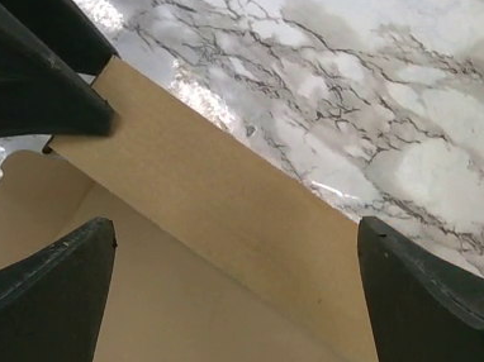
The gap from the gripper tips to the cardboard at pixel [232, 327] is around 16.2 cm.
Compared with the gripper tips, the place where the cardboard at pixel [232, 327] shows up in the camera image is lower.
